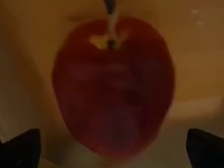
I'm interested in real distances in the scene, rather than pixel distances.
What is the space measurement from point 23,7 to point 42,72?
5.3 cm

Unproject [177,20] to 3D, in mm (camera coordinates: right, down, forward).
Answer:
(44, -43, 172)

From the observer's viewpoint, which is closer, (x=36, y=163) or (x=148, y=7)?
(x=36, y=163)

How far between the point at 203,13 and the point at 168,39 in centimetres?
2.8

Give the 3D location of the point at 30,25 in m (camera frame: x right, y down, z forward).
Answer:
(-0.060, -0.043, 0.177)

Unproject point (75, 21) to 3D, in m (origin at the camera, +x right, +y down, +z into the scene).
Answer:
(-0.026, -0.045, 0.175)

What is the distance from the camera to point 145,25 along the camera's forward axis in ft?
0.567

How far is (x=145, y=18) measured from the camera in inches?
6.79

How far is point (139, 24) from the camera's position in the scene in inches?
6.74

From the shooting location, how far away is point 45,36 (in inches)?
7.15

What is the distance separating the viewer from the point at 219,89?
0.201 m

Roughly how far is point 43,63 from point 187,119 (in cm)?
12.5

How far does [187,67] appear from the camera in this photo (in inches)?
7.56

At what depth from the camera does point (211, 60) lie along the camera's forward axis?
0.188 m

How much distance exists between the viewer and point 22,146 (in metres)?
0.083

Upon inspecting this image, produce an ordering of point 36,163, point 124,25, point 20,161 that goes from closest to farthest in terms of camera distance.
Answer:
point 20,161 → point 36,163 → point 124,25

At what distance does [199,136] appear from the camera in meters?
0.098

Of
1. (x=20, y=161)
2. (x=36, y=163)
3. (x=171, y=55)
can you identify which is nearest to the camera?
(x=20, y=161)

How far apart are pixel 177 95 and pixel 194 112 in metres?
0.019

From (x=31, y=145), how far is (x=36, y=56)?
0.113 meters

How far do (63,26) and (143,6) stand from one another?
2.29 inches

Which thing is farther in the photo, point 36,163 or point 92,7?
point 92,7
